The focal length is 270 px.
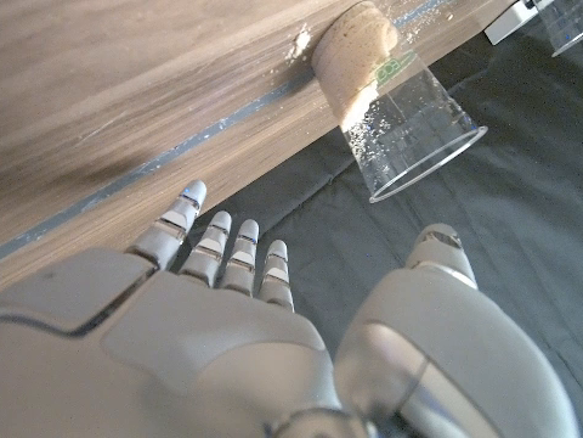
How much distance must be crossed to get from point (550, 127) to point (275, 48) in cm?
89.9

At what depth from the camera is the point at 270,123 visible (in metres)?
0.308

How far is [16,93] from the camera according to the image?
0.095 meters

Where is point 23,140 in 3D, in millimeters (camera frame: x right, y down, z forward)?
(-120, -33, 112)

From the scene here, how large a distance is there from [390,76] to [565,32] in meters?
0.304

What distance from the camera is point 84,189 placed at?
6.81 inches

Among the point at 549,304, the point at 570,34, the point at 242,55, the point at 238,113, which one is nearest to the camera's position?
the point at 242,55

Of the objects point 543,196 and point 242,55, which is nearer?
point 242,55

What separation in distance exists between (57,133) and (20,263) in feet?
0.481

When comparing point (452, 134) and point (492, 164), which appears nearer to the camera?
point (452, 134)

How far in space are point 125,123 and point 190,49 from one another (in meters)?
0.053

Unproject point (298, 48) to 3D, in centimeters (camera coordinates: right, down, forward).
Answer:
(0.4, -11.8, 20.7)

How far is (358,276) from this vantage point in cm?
54.1

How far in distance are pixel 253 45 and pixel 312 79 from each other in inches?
4.93

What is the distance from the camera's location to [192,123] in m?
0.196

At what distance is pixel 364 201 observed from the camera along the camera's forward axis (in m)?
0.568

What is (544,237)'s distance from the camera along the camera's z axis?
2.290ft

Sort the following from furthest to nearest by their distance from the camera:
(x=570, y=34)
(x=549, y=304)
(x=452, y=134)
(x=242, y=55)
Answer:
(x=549, y=304) > (x=570, y=34) > (x=452, y=134) > (x=242, y=55)

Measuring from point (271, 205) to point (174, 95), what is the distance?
1.204ft

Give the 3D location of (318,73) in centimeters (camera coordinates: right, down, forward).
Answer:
(2.2, -11.4, 23.7)

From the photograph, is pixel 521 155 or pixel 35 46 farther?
pixel 521 155

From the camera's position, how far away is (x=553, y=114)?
778 millimetres

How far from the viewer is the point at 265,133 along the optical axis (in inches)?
12.85
